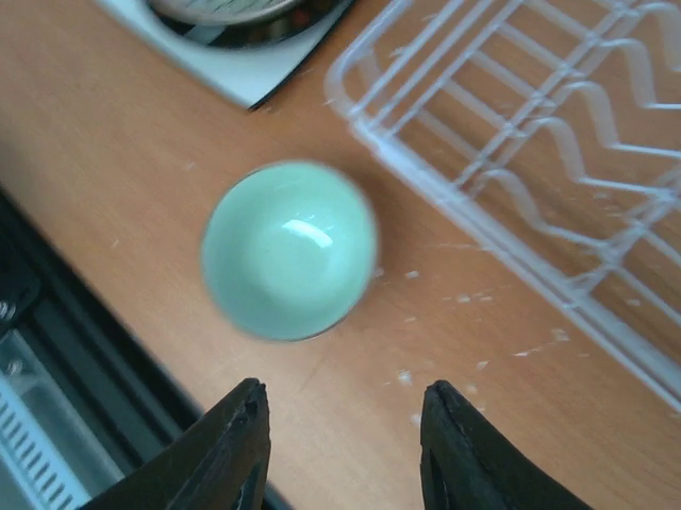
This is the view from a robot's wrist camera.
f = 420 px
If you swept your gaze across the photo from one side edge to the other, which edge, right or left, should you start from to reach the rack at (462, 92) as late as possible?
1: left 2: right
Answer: 1
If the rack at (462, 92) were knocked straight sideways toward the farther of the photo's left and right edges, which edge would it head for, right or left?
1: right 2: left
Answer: 2
